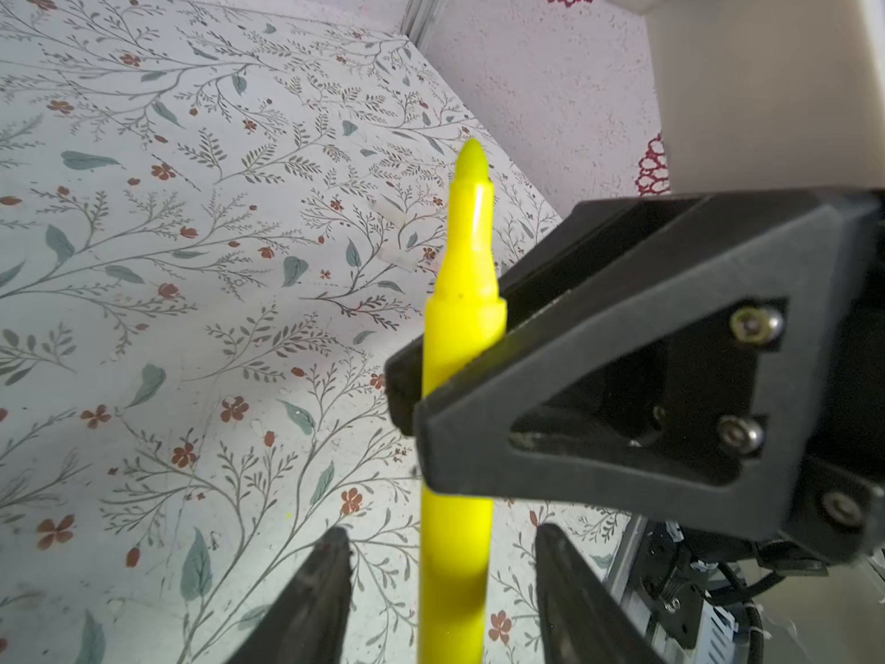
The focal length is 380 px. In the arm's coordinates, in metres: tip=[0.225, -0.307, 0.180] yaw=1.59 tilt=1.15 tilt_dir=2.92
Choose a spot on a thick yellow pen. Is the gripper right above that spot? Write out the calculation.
Thick yellow pen: at (466, 309)
Where the gripper would land: (444, 547)
Error right in the image ≈ -0.017 m (as if seen from straight overhead; perspective puts the point's pixel right of the landing spot)
Error up in the image ≈ 0.035 m
Image right, in the arm's axes = (cos(yaw), sin(yaw)) = (cos(1.59), sin(1.59)) = (-0.019, 1.000)
Image up, in the arm's axes = (-sin(yaw), cos(yaw)) = (-1.000, -0.019)
Move = error right × image right + error up × image up = -0.017 × (-0.019, 1.000) + 0.035 × (-1.000, -0.019) = (-0.035, -0.018) m
New position = tip + move = (0.225, -0.307) + (-0.035, -0.018) = (0.190, -0.325) m
Distance to move = √((-0.035)² + (-0.018)²) = 0.039 m
Lined up (within 0.02 m)? 0.039 ≥ 0.02, so no
